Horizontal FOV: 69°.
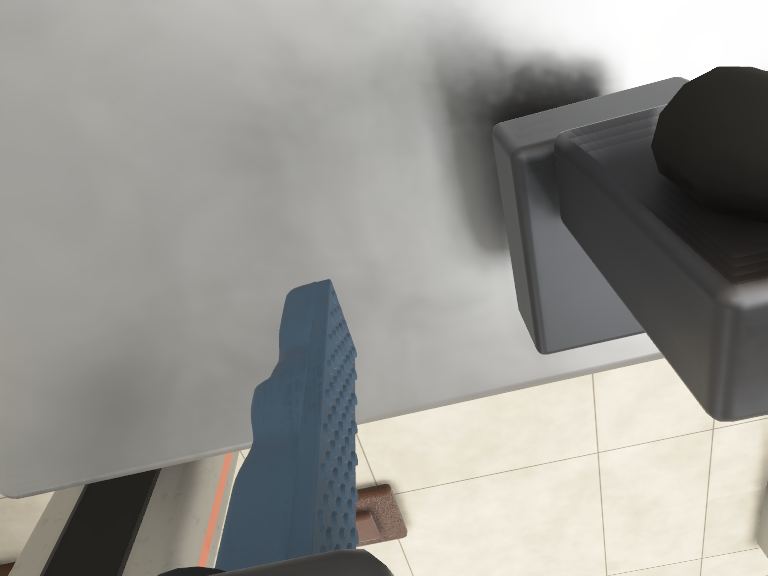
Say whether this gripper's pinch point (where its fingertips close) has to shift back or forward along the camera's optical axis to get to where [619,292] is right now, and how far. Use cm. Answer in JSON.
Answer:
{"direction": "back", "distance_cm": 2.3}

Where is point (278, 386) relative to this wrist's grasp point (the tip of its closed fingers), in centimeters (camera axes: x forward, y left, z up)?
(-3.7, 1.0, -1.2)

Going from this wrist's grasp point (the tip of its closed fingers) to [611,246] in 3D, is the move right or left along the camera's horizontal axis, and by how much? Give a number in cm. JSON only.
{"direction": "right", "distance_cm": 5.5}

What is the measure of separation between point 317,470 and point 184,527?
0.696 meters

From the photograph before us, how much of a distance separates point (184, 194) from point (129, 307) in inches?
2.16

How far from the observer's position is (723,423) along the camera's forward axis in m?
1.443

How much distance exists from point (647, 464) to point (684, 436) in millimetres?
127

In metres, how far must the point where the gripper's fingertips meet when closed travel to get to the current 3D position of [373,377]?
0.108

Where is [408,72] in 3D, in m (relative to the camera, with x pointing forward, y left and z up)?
(0.174, -0.008, 0.068)

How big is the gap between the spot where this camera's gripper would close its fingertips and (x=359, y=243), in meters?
0.072

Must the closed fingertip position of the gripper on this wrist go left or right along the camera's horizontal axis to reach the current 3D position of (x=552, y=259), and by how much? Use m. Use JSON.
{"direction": "right", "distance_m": 0.057}

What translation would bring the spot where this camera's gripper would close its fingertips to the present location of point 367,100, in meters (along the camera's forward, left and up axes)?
(0.042, -0.004, 0.067)

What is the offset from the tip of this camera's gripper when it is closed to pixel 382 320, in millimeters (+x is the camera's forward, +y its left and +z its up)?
(88, -9, -7)

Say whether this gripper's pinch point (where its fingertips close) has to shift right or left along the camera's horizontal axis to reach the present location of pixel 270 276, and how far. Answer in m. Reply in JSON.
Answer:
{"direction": "left", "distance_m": 0.034}

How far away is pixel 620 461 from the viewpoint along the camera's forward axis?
150.3 centimetres

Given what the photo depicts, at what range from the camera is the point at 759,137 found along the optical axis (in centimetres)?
7.8

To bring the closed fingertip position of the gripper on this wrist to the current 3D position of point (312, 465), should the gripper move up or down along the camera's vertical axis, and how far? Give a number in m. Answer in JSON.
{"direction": "down", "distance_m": 0.021}

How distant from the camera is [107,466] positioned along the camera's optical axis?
261 mm

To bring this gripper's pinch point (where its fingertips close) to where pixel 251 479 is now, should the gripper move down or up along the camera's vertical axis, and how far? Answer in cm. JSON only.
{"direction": "down", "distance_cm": 2.2}

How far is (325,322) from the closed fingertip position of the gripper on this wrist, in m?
0.022
